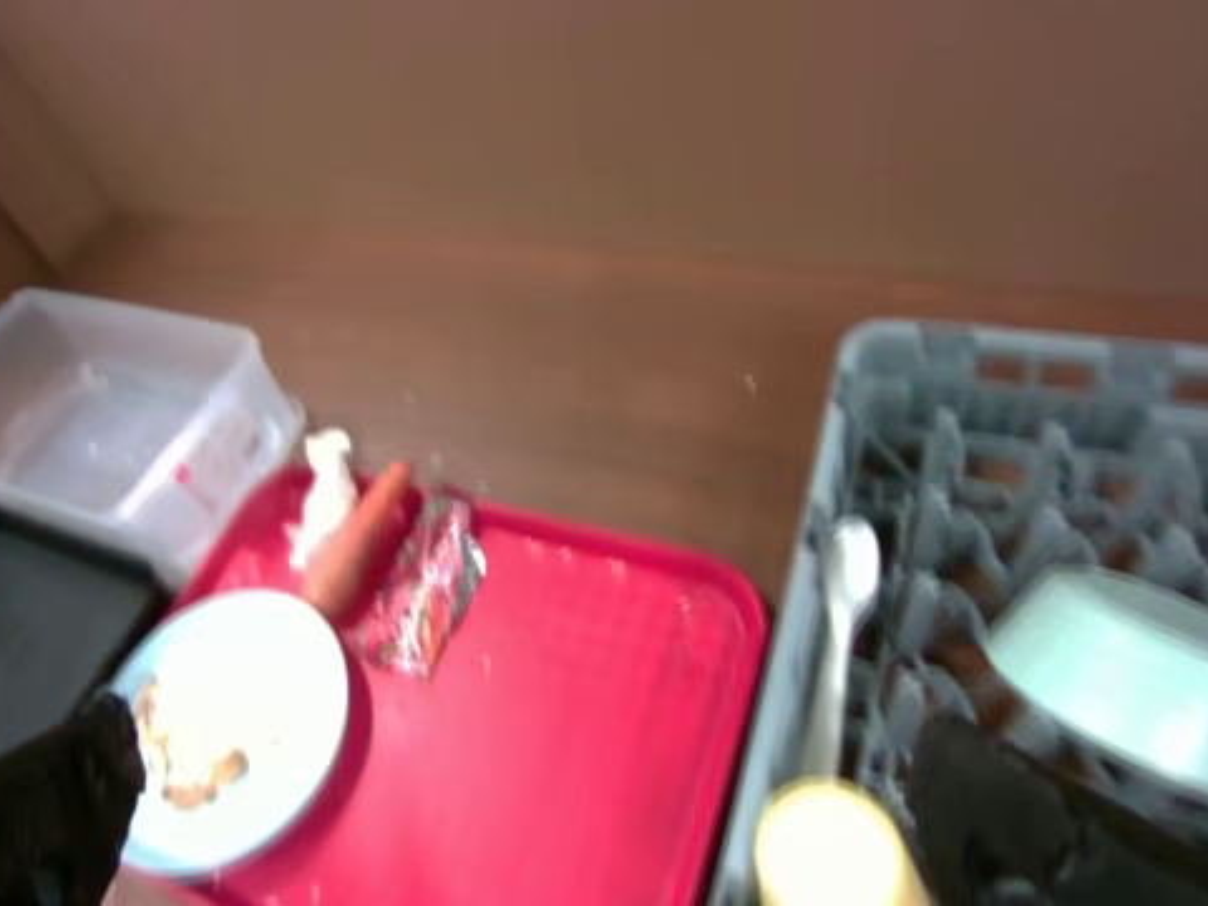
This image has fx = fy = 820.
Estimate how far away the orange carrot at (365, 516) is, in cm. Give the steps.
Real span ≈ 11.8 cm
Endpoints: (317, 607), (394, 463)
Span in the image = √((394 − 317)² + (607 − 463)²) = 163 px
Distance = focal length × real span ÷ span in the image = 820 × 11.8 ÷ 163 = 59.4 cm
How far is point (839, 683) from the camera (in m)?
0.416
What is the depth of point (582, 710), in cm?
49.1
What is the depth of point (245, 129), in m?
0.808
